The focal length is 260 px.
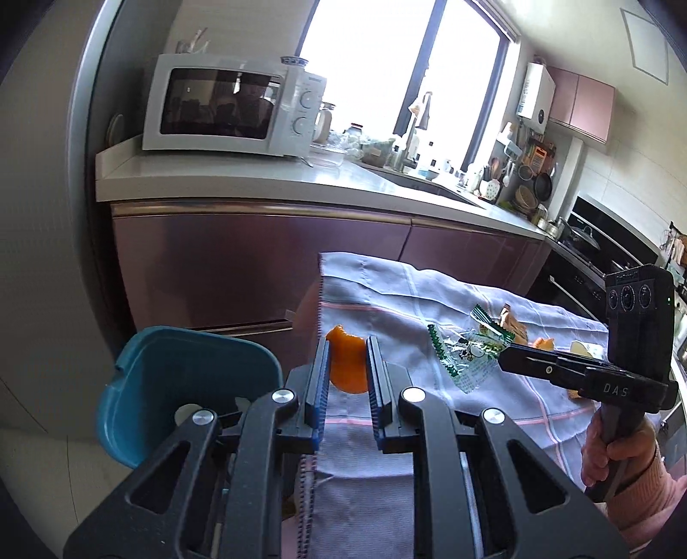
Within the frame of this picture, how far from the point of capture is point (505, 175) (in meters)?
1.577

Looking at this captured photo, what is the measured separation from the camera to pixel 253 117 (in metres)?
0.516

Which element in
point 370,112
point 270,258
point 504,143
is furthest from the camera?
point 504,143

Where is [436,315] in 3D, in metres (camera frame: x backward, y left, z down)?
(-0.350, -0.124, 0.053)

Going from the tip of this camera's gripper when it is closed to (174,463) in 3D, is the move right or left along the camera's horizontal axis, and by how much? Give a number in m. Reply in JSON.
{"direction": "left", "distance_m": 0.049}

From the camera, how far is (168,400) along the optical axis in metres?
0.291

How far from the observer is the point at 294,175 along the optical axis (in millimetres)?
510

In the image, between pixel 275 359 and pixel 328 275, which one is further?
pixel 328 275

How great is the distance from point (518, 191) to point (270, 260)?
2.138m

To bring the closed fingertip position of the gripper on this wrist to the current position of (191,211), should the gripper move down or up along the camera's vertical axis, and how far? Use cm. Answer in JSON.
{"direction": "up", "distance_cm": 15.1}

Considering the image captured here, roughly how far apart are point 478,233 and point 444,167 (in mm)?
650

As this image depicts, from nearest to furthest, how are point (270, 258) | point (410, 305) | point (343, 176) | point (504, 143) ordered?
point (410, 305)
point (270, 258)
point (343, 176)
point (504, 143)

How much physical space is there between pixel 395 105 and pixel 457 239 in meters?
0.832

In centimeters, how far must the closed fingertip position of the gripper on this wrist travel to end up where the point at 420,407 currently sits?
6.4

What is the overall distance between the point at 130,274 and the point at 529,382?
715 millimetres

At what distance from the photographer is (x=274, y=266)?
0.558 meters

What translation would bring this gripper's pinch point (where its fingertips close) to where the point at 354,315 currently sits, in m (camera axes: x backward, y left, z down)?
(-0.174, -0.009, 0.010)

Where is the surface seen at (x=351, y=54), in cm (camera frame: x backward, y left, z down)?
(-89.6, -1.9, -103.0)

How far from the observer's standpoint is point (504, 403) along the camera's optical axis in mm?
246

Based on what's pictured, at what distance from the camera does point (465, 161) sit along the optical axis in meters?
1.643

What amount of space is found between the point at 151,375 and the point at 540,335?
0.648m

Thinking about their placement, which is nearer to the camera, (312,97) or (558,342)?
(558,342)

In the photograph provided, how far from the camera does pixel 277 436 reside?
65 millimetres

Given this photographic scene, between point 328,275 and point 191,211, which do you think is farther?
point 191,211

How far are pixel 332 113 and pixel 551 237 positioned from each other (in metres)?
1.739

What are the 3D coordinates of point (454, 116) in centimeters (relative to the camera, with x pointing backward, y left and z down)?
(-137.6, -69.7, -104.3)

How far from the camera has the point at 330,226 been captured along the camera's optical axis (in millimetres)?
569
